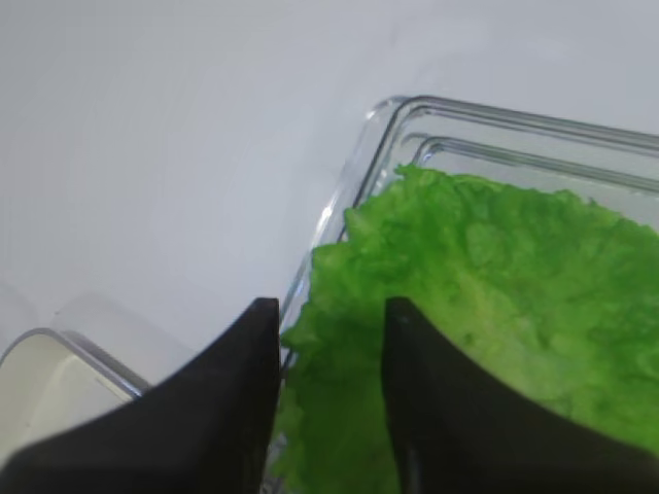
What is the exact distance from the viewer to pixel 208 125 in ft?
0.947

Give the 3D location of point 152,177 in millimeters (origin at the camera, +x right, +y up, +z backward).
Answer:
(-105, 32, -295)

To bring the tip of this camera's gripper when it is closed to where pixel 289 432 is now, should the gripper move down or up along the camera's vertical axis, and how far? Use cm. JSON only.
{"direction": "down", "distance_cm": 2.8}

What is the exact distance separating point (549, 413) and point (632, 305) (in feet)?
0.290

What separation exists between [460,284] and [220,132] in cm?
18.0

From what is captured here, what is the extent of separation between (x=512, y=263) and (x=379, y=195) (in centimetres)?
4.5

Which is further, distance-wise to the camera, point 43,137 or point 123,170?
point 43,137

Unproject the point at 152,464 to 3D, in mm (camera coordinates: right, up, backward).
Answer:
(-18, -24, -52)

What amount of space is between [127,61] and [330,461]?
0.304 metres

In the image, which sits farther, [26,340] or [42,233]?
[42,233]

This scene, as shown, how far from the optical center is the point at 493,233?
156 mm

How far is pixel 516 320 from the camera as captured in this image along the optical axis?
0.490ft

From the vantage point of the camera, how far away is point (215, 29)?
0.311 m

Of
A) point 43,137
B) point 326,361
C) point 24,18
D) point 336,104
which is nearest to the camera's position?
point 326,361

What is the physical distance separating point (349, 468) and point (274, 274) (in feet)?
0.390

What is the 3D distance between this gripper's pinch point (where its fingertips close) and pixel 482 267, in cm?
5.8

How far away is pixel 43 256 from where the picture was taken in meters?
0.314

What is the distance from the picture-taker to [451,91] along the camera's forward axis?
228mm

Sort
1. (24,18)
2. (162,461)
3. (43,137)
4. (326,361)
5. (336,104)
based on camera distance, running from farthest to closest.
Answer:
(24,18)
(43,137)
(336,104)
(326,361)
(162,461)

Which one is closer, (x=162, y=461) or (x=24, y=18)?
(x=162, y=461)

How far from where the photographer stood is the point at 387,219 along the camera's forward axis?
0.147 meters

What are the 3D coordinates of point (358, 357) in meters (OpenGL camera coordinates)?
(0.007, -0.034, -0.136)

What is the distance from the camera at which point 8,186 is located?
0.354 meters

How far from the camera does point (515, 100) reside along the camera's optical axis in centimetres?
21.3

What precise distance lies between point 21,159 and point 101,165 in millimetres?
85

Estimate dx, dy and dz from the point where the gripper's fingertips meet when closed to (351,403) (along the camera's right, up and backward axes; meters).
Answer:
(0.006, -0.021, -0.011)

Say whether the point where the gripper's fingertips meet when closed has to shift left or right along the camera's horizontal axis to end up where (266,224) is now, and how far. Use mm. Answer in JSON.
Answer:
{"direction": "left", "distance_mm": 32}
